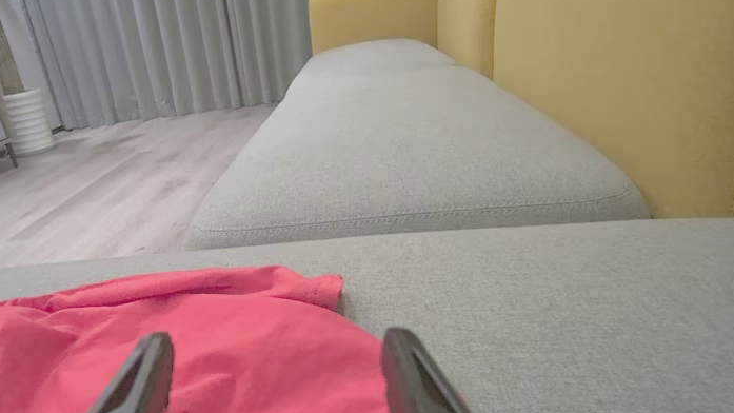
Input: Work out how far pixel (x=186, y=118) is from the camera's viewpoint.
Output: Pixel (x=186, y=118) lies at roughly 11.7 feet from the camera.
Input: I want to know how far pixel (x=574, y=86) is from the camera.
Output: The depth of pixel (x=574, y=86) is 3.1 feet.
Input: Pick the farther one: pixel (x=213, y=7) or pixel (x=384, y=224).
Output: Between pixel (x=213, y=7) and pixel (x=384, y=224), the object deeper in the scene is pixel (x=213, y=7).
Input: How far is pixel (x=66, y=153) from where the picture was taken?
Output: The camera is separated from pixel (x=66, y=153) by 9.7 feet.
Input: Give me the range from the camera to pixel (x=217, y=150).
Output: Looking through the camera, pixel (x=217, y=150) is about 8.4 feet away.
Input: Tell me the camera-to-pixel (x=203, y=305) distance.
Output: The camera is separated from pixel (x=203, y=305) by 1.0 feet.
